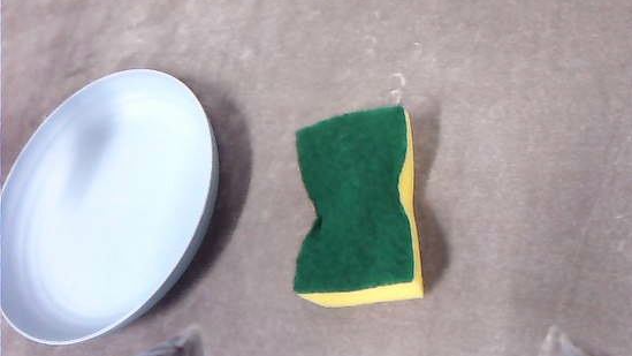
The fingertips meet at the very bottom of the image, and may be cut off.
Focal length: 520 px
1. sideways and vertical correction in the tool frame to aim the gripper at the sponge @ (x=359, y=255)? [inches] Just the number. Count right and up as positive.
(-0.3, -1.1)
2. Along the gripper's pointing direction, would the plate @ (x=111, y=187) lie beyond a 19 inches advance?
nope
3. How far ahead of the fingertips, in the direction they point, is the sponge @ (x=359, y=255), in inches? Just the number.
5.0
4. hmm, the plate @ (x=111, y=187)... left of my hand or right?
left
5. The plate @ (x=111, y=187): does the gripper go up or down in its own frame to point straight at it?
down
